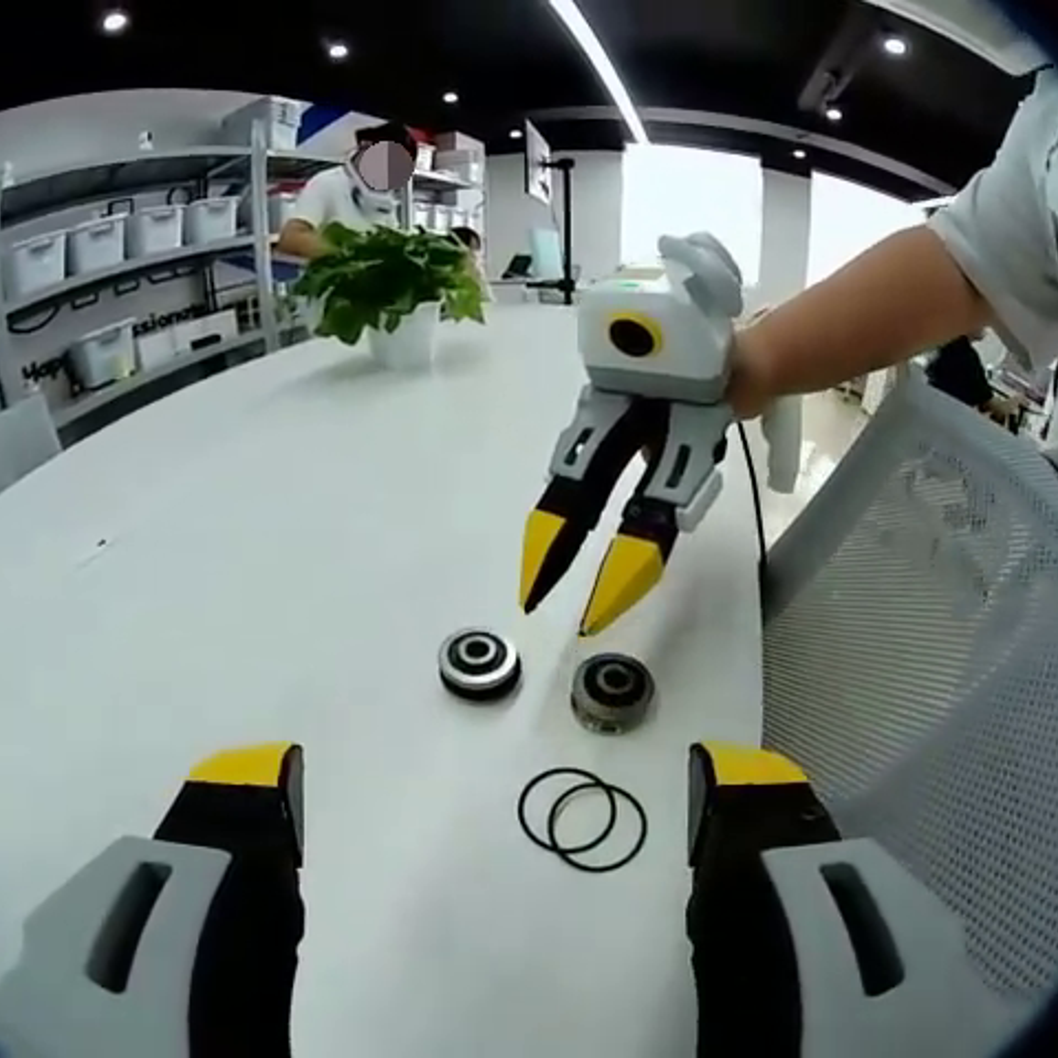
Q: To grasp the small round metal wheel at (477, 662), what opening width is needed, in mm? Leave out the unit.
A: 42
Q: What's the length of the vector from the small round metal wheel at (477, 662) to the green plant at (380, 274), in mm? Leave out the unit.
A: 729
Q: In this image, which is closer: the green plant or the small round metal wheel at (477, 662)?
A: small round metal wheel
